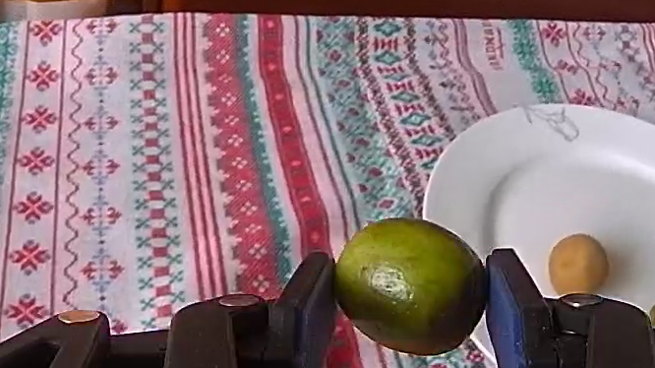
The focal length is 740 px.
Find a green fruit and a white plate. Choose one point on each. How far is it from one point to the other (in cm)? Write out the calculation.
Green fruit: at (406, 280), depth ≈ 13.7 cm
White plate: at (526, 178), depth ≈ 37.3 cm
Difference in the image plane ≈ 5.9 cm
Depth difference = 37.3 − 13.7 = 23.6 cm
Straight-line distance = √(difference in the image plane² + depth difference²) = √(5.9² + 23.6²) = 24.3 cm
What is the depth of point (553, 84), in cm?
44.9
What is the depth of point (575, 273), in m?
0.305
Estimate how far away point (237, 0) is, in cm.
42.6
